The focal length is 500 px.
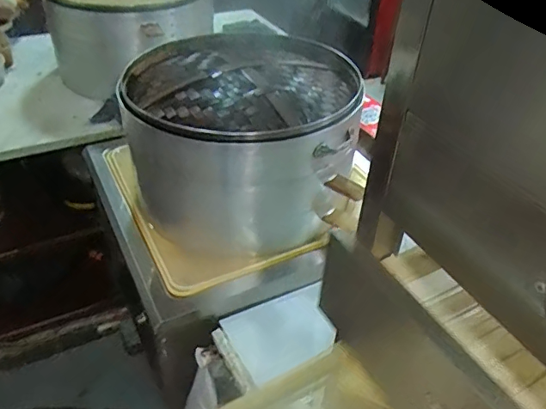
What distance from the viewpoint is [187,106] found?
100.1cm

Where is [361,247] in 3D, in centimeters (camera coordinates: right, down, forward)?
(7.9, 3.9, 44.9)

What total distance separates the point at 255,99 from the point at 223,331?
17.81 inches

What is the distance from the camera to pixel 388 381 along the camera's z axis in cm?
49.7

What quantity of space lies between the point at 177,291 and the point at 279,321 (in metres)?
0.21

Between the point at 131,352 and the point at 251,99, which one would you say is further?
the point at 131,352

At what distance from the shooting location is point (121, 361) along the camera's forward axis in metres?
1.82

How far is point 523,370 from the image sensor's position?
0.45 meters

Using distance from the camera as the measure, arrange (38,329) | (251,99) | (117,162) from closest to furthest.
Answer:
(251,99) → (117,162) → (38,329)

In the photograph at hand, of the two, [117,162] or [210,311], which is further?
[117,162]

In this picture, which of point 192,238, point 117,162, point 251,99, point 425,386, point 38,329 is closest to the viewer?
point 425,386

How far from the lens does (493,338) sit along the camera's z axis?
1.548 feet

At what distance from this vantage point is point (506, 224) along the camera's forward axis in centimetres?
35.8

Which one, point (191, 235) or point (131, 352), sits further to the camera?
point (131, 352)

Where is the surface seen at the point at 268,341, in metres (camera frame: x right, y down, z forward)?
(-0.009, 0.274, 1.002)

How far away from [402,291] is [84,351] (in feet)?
5.48

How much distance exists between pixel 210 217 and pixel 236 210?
0.07m

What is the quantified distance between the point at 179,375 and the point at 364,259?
664 mm

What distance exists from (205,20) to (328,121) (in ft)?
2.96

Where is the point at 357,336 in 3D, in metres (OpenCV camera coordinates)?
(0.083, 0.131, 0.496)

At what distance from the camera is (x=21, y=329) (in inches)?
67.04

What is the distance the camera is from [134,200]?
1.19 meters

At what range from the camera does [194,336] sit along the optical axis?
3.174ft
